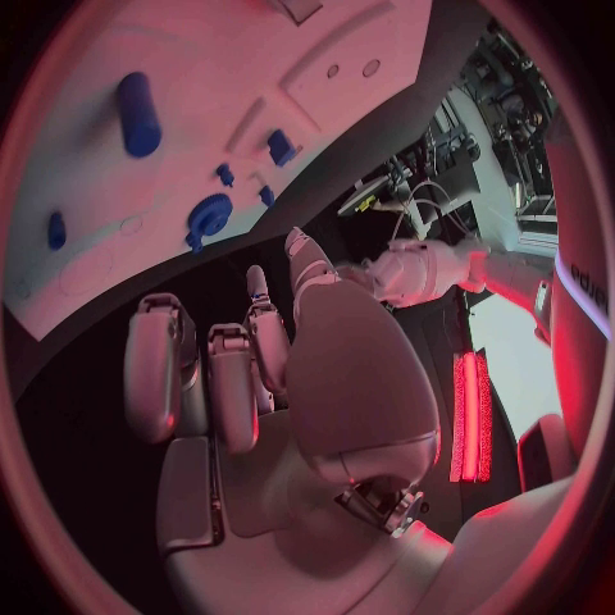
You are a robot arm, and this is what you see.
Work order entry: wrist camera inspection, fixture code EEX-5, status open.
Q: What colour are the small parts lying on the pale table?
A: Dark blue
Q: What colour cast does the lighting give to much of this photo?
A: The lighting gives much of the photo a reddish-pink cast.
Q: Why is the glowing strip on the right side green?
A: It isn't green; it glows red.
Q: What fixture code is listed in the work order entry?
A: The fixture code listed is EEX-5.
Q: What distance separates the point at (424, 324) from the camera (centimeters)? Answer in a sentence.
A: That's 207.1 centimetres.
